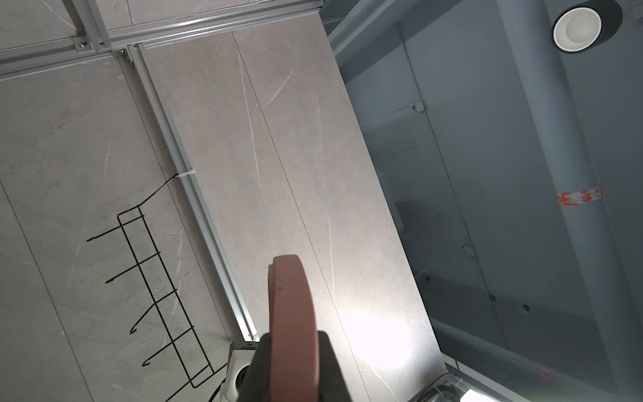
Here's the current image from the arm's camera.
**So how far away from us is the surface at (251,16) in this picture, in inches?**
27.1 in

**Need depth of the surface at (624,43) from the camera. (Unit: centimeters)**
187.9 cm

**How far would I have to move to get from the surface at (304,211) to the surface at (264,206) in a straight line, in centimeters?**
10.3 cm

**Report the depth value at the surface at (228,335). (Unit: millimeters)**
667 mm

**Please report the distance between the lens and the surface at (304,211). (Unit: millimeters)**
758 mm

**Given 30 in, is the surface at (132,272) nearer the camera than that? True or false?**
True

